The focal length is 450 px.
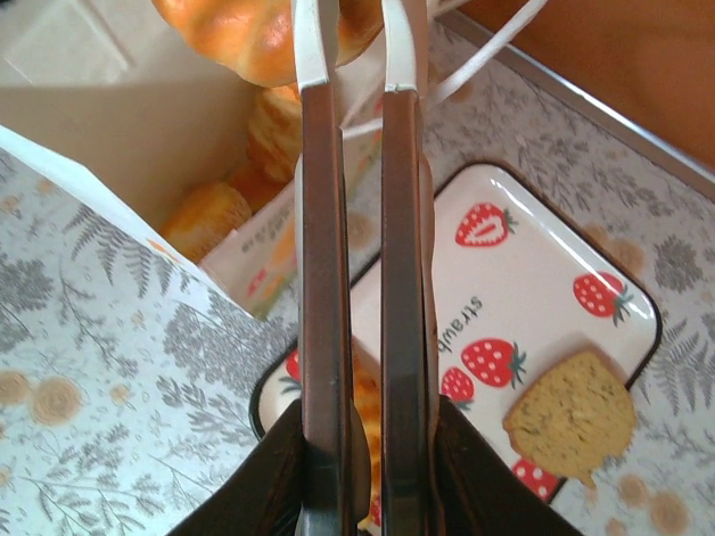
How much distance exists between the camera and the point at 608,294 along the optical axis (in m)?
0.451

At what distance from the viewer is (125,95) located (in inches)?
8.76

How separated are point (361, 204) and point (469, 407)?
0.222 metres

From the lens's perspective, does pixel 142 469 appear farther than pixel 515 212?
No

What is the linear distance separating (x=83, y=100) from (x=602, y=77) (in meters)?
0.516

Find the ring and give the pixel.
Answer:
(249, 33)

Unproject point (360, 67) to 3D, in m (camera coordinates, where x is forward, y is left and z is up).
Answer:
(0.200, -0.001, 0.090)

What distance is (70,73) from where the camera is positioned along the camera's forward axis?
0.189m

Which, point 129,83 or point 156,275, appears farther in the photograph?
point 156,275

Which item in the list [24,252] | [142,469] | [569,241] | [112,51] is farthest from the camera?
[569,241]

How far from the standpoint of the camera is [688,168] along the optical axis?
50.2 cm

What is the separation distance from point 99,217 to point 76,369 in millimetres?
139

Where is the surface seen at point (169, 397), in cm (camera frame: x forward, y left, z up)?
(38.9, 16.6, -11.4)

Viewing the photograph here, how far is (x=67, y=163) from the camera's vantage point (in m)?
0.154

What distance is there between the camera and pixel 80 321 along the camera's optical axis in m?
0.394

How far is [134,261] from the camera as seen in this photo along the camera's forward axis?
41.0cm

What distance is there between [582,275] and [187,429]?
0.408 meters

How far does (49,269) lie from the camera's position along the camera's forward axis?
0.400 meters
